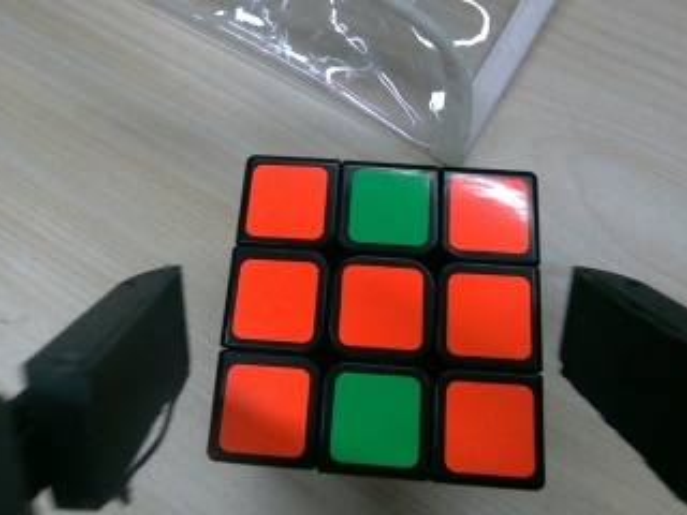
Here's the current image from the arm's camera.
Determine whether the point at (602, 217) is located at a distance greater than 10 cm from the camera.
A: No
B: Yes
B
Work out how far the point at (524, 404) is from the puzzle cube near (381, 322).
A: 13 cm
B: 5 cm
C: 3 cm
D: 8 cm
C
How far back from the lens is the puzzle cube near (381, 322)?
A: 38 cm
B: 18 cm
C: 8 cm
C
If I'm looking through this camera, how far away is the point at (531, 41)?
A: 16 cm
B: 11 cm
A
How far away does the point at (524, 404) sit from the point where this was shot?
A: 8 cm
B: 11 cm
A
the depth at the point at (211, 393)?
A: 23 cm
B: 13 cm
B
Depth of the point at (454, 93) from the viewer?
A: 31 cm
B: 4 cm
C: 16 cm
D: 8 cm
C
Where along the depth axis is the point at (617, 447), counting from the camera?
A: 9 cm
B: 13 cm
C: 6 cm
B
